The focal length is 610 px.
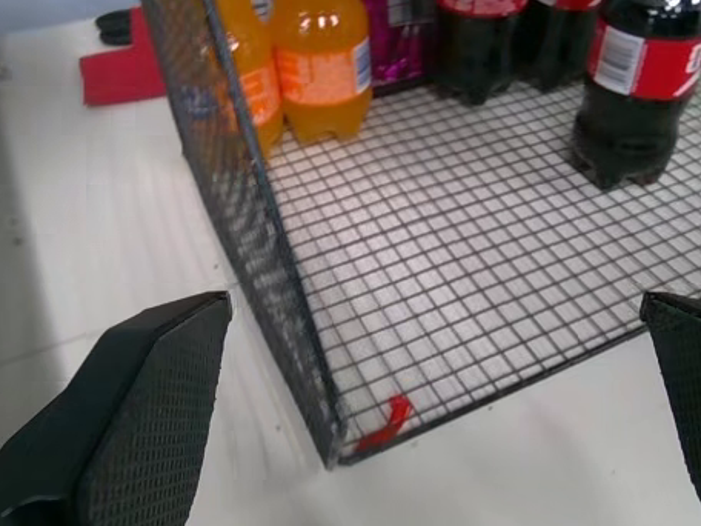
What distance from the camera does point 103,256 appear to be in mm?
348

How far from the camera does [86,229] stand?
0.364m

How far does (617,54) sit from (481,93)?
12.1 cm

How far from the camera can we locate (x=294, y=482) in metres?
0.242

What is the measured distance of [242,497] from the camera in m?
0.239

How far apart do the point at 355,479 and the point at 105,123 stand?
328 mm

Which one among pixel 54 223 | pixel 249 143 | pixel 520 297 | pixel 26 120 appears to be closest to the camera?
pixel 249 143

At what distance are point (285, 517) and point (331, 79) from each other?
0.249 m

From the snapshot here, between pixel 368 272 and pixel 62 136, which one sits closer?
pixel 368 272

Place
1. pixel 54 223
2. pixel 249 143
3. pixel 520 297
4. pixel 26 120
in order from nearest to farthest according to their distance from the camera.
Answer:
1. pixel 249 143
2. pixel 520 297
3. pixel 54 223
4. pixel 26 120

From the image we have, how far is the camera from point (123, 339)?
0.255 ft

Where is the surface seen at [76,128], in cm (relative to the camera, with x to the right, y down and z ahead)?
(-19.6, -9.7, 44.4)

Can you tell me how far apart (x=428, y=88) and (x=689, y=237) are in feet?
0.708

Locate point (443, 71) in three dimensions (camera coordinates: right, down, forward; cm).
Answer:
(6.4, -13.3, 41.9)

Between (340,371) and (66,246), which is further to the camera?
(66,246)

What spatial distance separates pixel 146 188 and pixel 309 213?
10.9 cm

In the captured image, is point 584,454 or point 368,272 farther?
point 368,272

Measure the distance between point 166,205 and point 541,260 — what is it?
0.223 metres

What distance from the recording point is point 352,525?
22.9 centimetres

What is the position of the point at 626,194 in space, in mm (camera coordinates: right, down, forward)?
(167, -42, 360)

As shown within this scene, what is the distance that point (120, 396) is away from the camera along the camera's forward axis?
67mm

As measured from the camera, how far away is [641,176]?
1.175 feet

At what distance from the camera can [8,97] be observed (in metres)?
0.479
